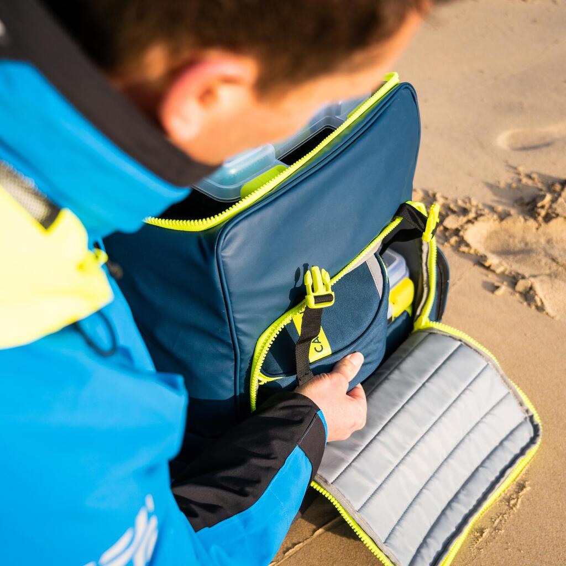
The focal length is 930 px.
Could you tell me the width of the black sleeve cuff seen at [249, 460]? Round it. 11 cm.
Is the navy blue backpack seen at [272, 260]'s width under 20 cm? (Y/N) N.
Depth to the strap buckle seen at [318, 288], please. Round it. 115 cm.
